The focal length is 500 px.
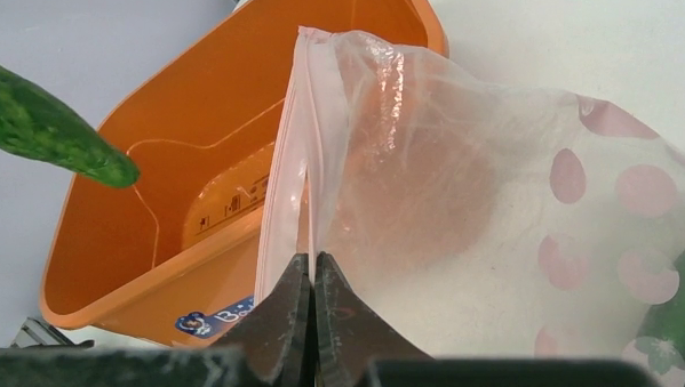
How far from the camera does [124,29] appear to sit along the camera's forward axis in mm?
863

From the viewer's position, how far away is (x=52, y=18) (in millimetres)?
771

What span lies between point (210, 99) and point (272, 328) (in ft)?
1.684

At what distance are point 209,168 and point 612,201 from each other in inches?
17.92

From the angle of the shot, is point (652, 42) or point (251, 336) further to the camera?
point (652, 42)

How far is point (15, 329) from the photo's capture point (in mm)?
755

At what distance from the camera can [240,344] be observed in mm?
80

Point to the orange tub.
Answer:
(164, 187)

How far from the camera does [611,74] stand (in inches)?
16.26

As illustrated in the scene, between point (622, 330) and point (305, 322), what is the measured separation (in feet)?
0.922

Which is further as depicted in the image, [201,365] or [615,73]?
[615,73]

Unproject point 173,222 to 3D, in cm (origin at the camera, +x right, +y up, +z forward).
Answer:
(-21.1, -3.4, 59.0)

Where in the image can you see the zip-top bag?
(474,187)

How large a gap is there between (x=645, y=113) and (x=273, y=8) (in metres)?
0.339

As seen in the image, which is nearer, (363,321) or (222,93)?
(363,321)

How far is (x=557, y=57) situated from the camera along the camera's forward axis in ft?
1.486

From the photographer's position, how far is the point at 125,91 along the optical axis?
87.1 cm

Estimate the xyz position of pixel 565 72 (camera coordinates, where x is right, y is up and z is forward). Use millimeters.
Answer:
(190, 105, 439)

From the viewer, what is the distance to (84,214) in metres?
0.487
